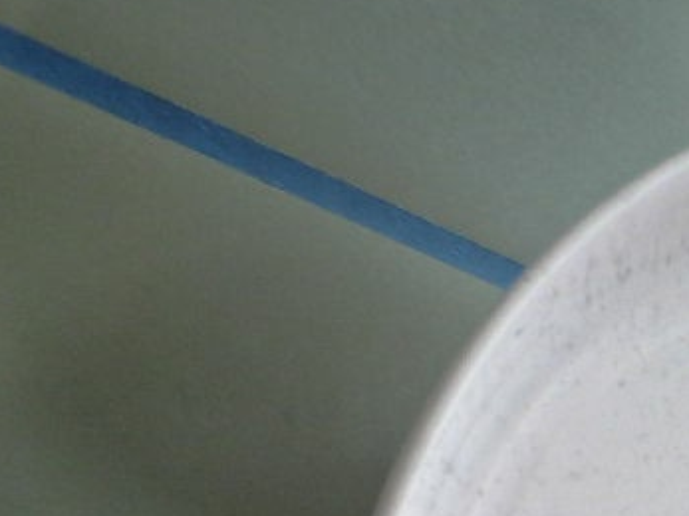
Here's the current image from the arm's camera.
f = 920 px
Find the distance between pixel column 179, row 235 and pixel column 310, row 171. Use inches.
I get 1.7 in.
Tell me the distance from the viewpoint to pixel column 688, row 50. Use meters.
0.330 m or so.
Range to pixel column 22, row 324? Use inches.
It's roughly 9.5 in from the lens.
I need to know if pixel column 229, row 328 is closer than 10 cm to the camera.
no
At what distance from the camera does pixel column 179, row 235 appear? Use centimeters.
Roughly 25.8 cm.
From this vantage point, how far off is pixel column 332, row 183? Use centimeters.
It's about 27.6 cm away.
